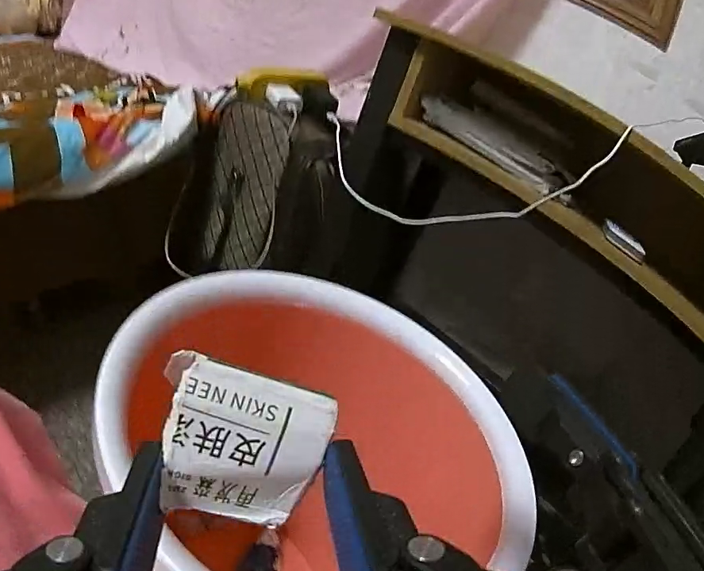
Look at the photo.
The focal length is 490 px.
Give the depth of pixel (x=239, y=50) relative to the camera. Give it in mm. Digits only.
1131

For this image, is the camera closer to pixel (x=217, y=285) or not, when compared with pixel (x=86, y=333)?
yes

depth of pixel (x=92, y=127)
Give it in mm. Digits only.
611

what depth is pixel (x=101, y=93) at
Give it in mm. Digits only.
868

